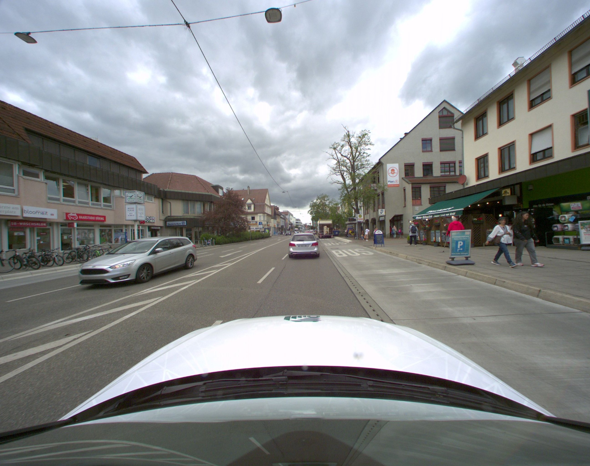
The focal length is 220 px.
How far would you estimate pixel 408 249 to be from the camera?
1262 cm

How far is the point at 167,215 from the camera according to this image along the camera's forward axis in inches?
1308

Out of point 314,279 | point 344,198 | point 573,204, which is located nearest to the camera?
point 314,279

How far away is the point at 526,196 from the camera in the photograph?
1254 cm

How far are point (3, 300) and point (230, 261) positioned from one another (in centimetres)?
732

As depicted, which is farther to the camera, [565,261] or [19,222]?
[19,222]

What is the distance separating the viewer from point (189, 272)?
862 centimetres

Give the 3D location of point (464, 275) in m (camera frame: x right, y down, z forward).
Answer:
(4.80, 1.26, 6.41)

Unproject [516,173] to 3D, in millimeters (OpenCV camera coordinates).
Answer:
(10764, -2847, 10937)

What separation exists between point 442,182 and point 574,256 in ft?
73.3

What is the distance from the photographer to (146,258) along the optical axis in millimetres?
7410

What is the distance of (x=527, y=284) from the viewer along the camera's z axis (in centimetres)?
466

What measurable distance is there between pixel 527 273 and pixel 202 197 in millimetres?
38134

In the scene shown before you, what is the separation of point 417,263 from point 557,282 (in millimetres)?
4309

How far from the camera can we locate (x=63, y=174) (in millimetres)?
18912

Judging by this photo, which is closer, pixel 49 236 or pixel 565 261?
pixel 565 261

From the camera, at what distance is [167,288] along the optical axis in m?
6.05

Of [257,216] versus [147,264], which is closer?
[147,264]

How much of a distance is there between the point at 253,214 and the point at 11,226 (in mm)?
50952

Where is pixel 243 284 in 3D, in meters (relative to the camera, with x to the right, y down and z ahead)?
(-1.64, 1.53, 6.53)

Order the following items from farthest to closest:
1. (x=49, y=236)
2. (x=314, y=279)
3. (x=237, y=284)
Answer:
(x=49, y=236) > (x=314, y=279) > (x=237, y=284)

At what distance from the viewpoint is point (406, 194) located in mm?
27703

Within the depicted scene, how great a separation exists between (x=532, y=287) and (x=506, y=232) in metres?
3.03
